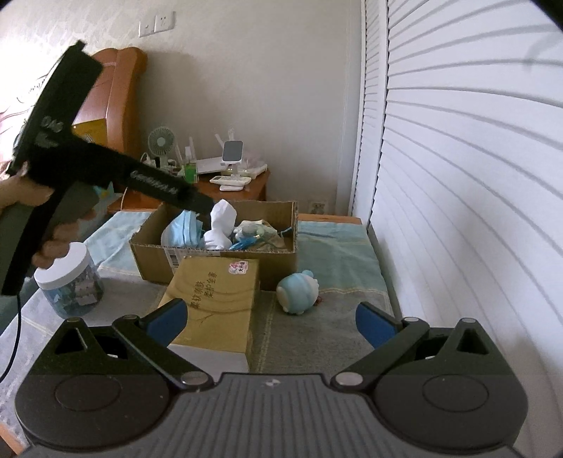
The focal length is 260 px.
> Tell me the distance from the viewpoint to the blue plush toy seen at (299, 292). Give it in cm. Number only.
28.7
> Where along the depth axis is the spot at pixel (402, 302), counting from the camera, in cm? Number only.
31.4
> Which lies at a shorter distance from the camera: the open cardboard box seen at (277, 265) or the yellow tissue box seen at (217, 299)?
yellow tissue box
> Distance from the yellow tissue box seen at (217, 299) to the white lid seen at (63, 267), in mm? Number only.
231
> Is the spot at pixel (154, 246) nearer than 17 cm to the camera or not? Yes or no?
no
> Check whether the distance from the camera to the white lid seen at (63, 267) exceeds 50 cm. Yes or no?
no
